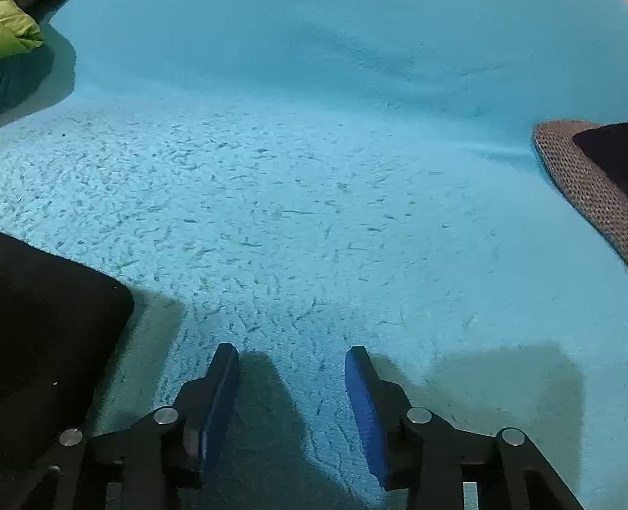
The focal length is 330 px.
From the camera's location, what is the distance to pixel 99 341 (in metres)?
0.109

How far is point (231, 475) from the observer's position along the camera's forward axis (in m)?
0.095

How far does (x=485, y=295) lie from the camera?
20.3 centimetres

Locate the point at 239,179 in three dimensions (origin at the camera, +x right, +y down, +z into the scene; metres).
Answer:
(-0.059, -0.061, 0.254)

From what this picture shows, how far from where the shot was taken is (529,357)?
16.8cm

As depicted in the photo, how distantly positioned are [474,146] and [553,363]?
387mm

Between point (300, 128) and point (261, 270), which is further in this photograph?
point (300, 128)

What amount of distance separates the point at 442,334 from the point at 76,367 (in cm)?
17.6

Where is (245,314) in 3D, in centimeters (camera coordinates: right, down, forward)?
(-3.3, 2.9, 15.5)

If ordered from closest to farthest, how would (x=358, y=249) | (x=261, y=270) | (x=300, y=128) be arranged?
(x=261, y=270)
(x=358, y=249)
(x=300, y=128)

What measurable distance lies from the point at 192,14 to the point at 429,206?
0.463m

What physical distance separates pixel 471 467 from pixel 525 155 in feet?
1.830

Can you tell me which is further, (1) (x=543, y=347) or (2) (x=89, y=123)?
(2) (x=89, y=123)

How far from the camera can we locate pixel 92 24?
0.383 m

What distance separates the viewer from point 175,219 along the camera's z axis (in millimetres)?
202

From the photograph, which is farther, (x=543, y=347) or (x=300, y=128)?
(x=300, y=128)

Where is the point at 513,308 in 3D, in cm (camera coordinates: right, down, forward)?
(14.1, 3.6, 19.8)

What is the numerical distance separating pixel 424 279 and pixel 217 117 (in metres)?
0.309

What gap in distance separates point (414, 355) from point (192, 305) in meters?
0.113

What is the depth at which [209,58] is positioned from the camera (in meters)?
0.431

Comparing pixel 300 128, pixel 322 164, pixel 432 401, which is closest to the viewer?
pixel 432 401

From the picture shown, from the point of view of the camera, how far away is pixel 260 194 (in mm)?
242

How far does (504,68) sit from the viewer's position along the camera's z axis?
41.0 centimetres
